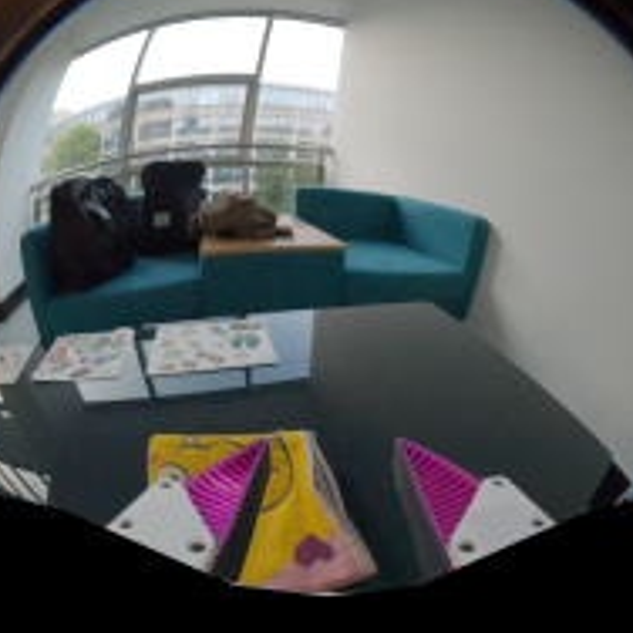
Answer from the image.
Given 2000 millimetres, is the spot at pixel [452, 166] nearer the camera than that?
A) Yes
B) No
A
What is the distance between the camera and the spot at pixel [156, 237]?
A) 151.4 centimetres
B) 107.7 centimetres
B
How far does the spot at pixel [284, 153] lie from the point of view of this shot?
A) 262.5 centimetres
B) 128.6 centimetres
A
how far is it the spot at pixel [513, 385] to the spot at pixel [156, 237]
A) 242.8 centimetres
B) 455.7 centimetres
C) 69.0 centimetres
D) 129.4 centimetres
D
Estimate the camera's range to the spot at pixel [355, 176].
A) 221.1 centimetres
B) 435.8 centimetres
A
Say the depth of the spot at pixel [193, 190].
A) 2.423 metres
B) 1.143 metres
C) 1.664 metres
B
